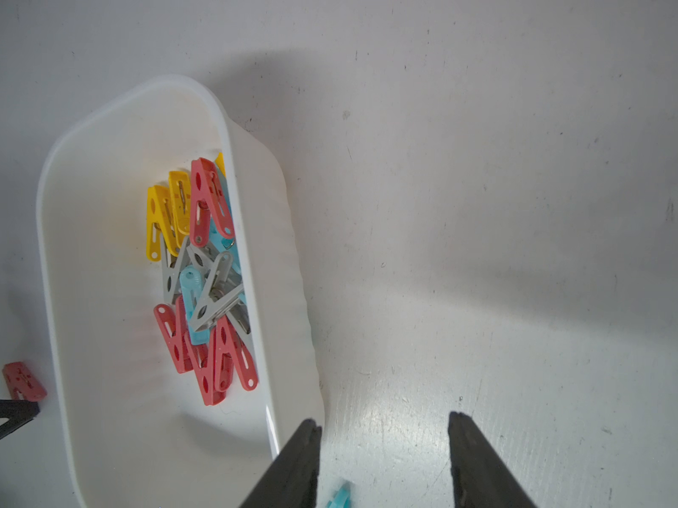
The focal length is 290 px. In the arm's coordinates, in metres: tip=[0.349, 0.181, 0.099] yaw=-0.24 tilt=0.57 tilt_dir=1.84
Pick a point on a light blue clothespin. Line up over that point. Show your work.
Light blue clothespin: pixel (192, 282)
Going straight down, the gripper lands at: (402, 352)
Error right in the picture: about -0.141 m
Error up in the picture: about 0.038 m
Picture right, in the arm's axes = (cos(yaw), sin(yaw)) = (cos(-0.24), sin(-0.24)) = (0.971, -0.238)
Picture up, in the arm's axes = (-sin(yaw), cos(yaw)) = (0.238, 0.971)
Move = error right * picture right + error up * picture up = -0.141 * (0.971, -0.238) + 0.038 * (0.238, 0.971) = (-0.128, 0.070) m
New position = tip + move = (0.349, 0.181) + (-0.128, 0.070) = (0.221, 0.251) m
Length of the move = sqrt((-0.128)^2 + 0.070^2) = 0.146 m
Lined up to begin with (within 0.02 m)? 0.146 >= 0.02, so no
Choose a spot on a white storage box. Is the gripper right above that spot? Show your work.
White storage box: pixel (158, 448)
Going straight down, the gripper lands at: (402, 352)
Error right in the picture: about -0.173 m
Error up in the picture: about -0.075 m
Picture right, in the arm's axes = (cos(yaw), sin(yaw)) = (cos(-0.24), sin(-0.24)) = (0.971, -0.238)
Picture up, in the arm's axes = (-sin(yaw), cos(yaw)) = (0.238, 0.971)
Move = error right * picture right + error up * picture up = -0.173 * (0.971, -0.238) + (-0.075) * (0.238, 0.971) = (-0.186, -0.032) m
New position = tip + move = (0.349, 0.181) + (-0.186, -0.032) = (0.163, 0.149) m
Length of the move = sqrt((-0.186)^2 + (-0.032)^2) = 0.189 m
Lined up (within 0.02 m)? 0.189 >= 0.02, so no
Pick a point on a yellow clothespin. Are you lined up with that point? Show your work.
Yellow clothespin: pixel (178, 177)
Going straight down, the gripper lands at: (402, 352)
Error right in the picture: about -0.165 m
Error up in the picture: about 0.111 m
Picture right, in the arm's axes = (cos(yaw), sin(yaw)) = (cos(-0.24), sin(-0.24)) = (0.971, -0.238)
Picture up, in the arm's axes = (-sin(yaw), cos(yaw)) = (0.238, 0.971)
Move = error right * picture right + error up * picture up = -0.165 * (0.971, -0.238) + 0.111 * (0.238, 0.971) = (-0.134, 0.147) m
New position = tip + move = (0.349, 0.181) + (-0.134, 0.147) = (0.215, 0.328) m
Length of the move = sqrt((-0.134)^2 + 0.147^2) = 0.199 m
Lined up (within 0.02 m)? 0.199 >= 0.02, so no
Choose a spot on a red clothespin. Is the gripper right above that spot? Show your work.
Red clothespin: pixel (25, 388)
Going straight down, the gripper lands at: (402, 352)
Error right in the picture: about -0.377 m
Error up in the picture: about -0.067 m
Picture right, in the arm's axes = (cos(yaw), sin(yaw)) = (cos(-0.24), sin(-0.24)) = (0.971, -0.238)
Picture up, in the arm's axes = (-sin(yaw), cos(yaw)) = (0.238, 0.971)
Move = error right * picture right + error up * picture up = -0.377 * (0.971, -0.238) + (-0.067) * (0.238, 0.971) = (-0.382, 0.025) m
New position = tip + move = (0.349, 0.181) + (-0.382, 0.025) = (-0.033, 0.206) m
Length of the move = sqrt((-0.382)^2 + 0.025^2) = 0.383 m
Lined up (within 0.02 m)? 0.383 >= 0.02, so no
